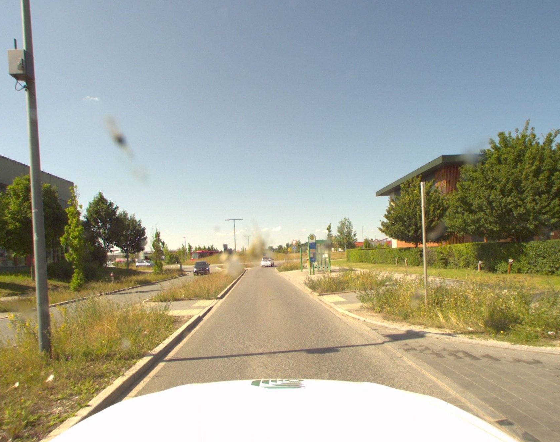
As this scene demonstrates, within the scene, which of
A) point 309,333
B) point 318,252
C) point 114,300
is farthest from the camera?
point 318,252

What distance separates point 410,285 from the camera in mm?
7992

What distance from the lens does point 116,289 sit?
66.2ft

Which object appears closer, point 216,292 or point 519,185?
point 216,292

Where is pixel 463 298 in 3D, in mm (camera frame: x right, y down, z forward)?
(3807, 1612, 6637)

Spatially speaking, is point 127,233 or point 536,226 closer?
point 536,226

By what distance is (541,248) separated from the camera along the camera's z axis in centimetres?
1311

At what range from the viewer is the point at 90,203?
3596 centimetres

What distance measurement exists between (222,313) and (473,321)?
610 centimetres

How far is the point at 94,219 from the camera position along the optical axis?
34.8 meters

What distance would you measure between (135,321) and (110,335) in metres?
1.50

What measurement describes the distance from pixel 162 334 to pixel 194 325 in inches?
52.0

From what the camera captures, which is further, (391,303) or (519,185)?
(519,185)

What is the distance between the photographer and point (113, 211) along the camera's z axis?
36.8 m

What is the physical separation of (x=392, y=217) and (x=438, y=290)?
1773cm

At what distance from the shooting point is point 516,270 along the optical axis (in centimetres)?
1413

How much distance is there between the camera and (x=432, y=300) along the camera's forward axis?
7.69 metres

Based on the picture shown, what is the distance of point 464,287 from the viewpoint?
6963mm

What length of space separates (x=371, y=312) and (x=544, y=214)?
32.2 feet

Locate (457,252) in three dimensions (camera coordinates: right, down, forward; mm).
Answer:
(10257, 1875, 18770)

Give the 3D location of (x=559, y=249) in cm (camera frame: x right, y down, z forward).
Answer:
(1066, 110, 1247)

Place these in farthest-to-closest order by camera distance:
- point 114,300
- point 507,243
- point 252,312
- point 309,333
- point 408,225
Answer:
point 408,225
point 507,243
point 252,312
point 114,300
point 309,333

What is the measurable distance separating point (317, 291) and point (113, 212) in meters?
31.8
